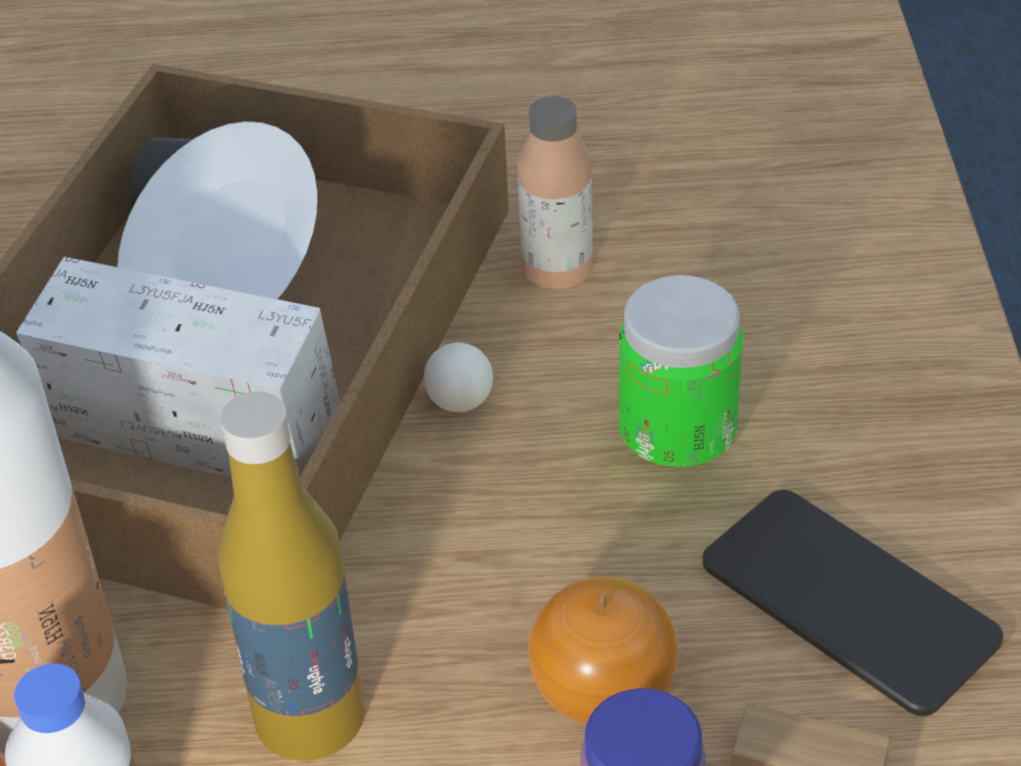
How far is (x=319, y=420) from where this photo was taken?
3.780ft

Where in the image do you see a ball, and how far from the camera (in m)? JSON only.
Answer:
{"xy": [458, 377], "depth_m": 1.174}

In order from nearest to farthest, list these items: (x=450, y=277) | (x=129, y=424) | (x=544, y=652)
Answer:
1. (x=544, y=652)
2. (x=129, y=424)
3. (x=450, y=277)

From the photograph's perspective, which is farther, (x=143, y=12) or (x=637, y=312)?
(x=143, y=12)

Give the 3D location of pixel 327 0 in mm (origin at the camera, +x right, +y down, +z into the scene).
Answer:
(-145, -304, 1537)

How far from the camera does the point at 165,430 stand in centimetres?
115.0

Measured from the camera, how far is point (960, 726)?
3.357ft

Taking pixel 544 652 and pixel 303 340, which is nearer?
pixel 544 652

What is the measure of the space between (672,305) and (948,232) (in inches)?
11.09

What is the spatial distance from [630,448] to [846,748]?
0.249m

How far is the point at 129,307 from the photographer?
44.38 inches

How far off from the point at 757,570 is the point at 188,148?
0.466m

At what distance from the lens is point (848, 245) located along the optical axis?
4.271 feet

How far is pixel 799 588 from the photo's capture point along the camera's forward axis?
1083mm

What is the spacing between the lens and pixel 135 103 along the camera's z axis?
1.325 metres

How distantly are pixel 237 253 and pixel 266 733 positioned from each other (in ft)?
1.118

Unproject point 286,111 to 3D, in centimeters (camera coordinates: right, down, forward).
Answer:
(-15.4, -18.8, 133.4)

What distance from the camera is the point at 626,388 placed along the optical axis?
1138 millimetres

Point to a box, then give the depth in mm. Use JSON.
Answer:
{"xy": [172, 363], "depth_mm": 1097}
